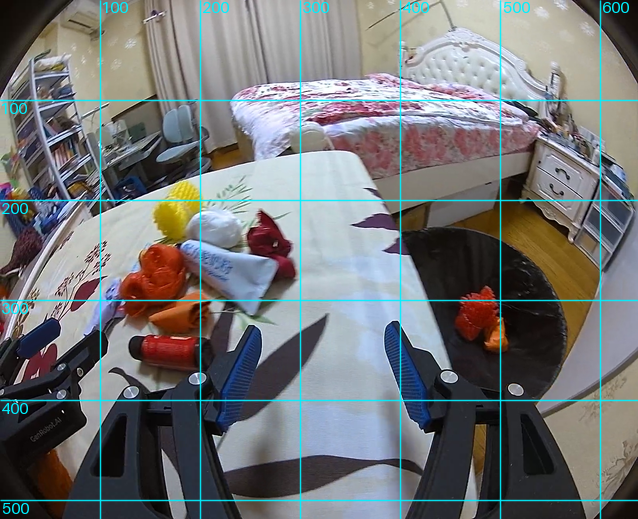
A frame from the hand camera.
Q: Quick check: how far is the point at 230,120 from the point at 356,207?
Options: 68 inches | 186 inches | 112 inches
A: 112 inches
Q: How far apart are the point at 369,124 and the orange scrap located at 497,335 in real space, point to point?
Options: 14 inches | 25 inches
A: 25 inches
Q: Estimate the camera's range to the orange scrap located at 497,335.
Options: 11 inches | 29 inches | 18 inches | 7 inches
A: 11 inches
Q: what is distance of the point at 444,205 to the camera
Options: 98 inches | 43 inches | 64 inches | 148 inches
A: 43 inches
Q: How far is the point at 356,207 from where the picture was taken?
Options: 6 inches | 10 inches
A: 10 inches
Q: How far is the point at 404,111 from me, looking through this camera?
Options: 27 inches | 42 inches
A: 27 inches
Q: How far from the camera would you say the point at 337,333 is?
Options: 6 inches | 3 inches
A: 6 inches
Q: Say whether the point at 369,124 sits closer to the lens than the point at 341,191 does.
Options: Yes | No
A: No
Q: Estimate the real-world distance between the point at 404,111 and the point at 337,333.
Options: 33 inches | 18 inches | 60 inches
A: 33 inches
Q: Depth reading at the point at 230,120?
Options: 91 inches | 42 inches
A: 91 inches
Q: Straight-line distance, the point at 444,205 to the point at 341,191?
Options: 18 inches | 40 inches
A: 40 inches
